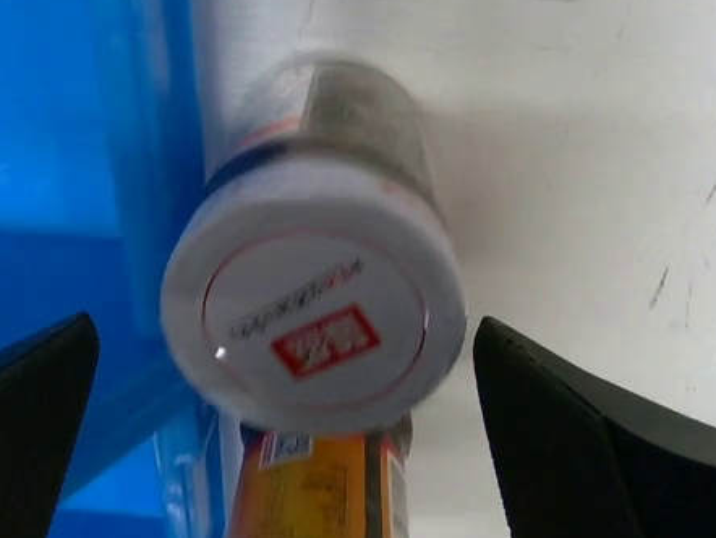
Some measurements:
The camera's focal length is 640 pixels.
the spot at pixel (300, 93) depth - 6.4 inches
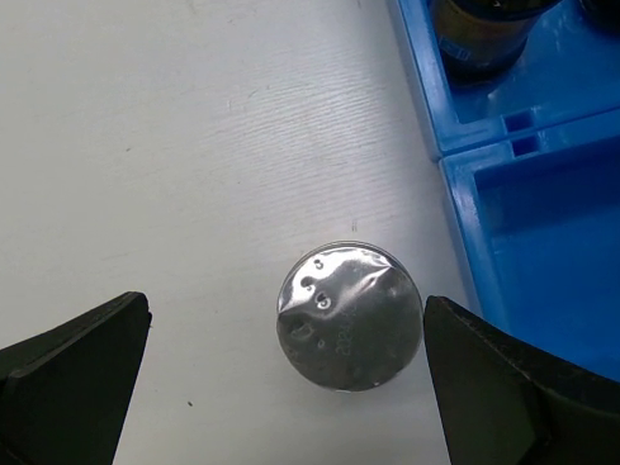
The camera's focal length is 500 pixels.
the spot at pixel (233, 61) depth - 13.9 inches
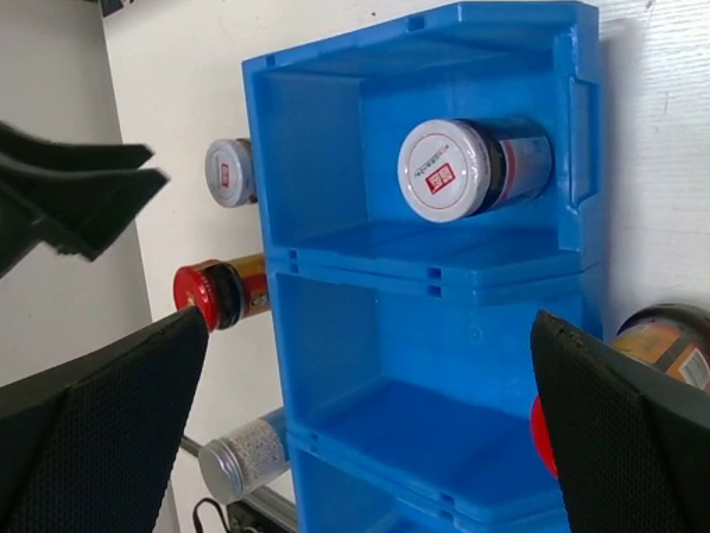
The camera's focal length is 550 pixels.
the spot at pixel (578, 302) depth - 12.6 inches
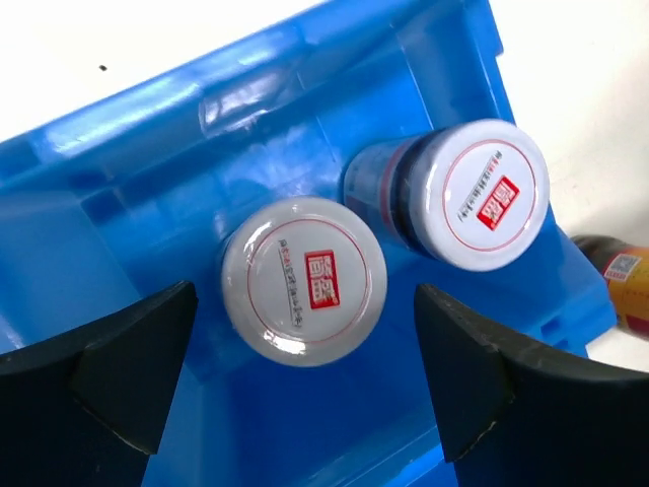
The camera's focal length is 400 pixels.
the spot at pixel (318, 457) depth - 6.0 inches
